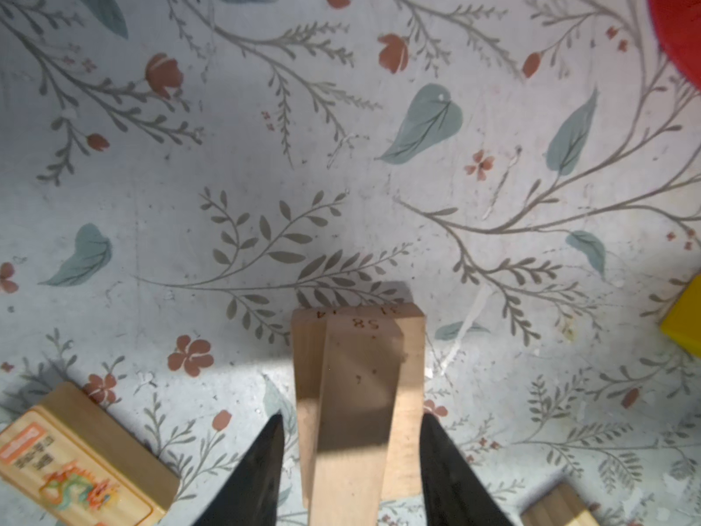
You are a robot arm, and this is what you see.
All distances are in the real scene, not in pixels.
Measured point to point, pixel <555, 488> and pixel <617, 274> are 10.6 cm apart.
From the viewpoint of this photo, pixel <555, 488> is 15.0 cm away.
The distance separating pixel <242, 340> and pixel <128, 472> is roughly 6.1 cm.
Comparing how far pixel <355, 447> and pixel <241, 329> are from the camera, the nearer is pixel <355, 447>.
